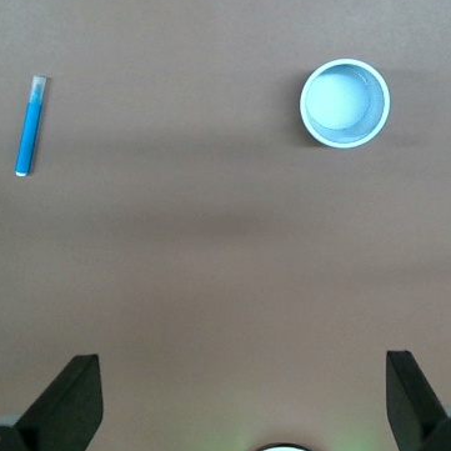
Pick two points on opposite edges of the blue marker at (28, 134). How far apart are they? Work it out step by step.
True size ~ 13.0 cm
Endpoints: (20, 176), (40, 76)
Size in pixels = sqrt((40 - 20)**2 + (176 - 76)**2) = 102 px
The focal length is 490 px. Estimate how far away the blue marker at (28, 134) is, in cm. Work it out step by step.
Depth = focal length * true size / size in pixels = 490 * 13.0 / 102 = 62.5 cm
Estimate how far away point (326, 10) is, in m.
0.560
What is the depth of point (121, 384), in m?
0.699
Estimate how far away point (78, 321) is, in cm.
67.9
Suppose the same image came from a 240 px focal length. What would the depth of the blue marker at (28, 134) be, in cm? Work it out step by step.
Depth = focal length * true size / size in pixels = 240 * 13.0 / 102 = 30.6 cm
